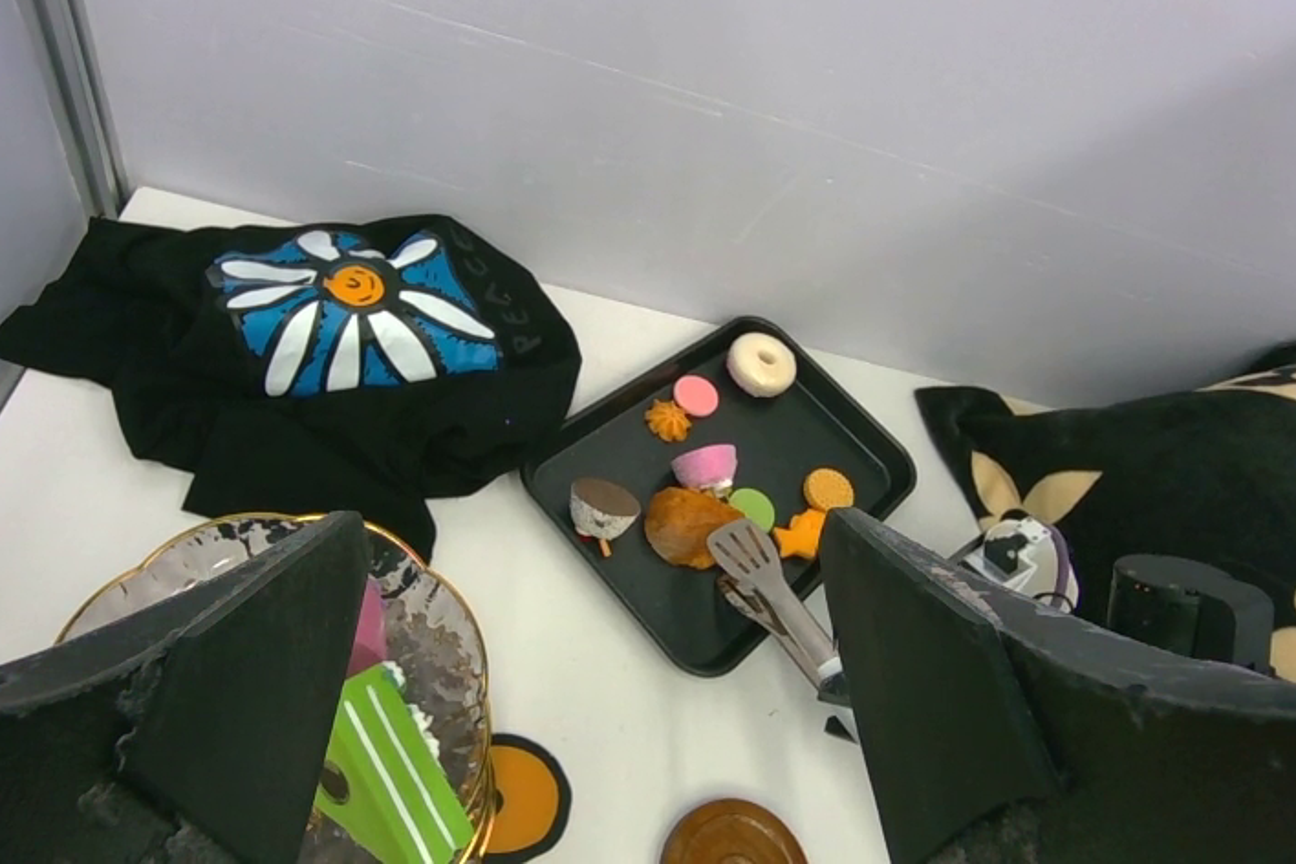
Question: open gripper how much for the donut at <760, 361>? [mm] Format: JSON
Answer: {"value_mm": 67}

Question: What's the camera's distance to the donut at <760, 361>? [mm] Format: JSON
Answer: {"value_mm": 764}

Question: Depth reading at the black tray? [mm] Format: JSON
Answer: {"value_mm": 776}

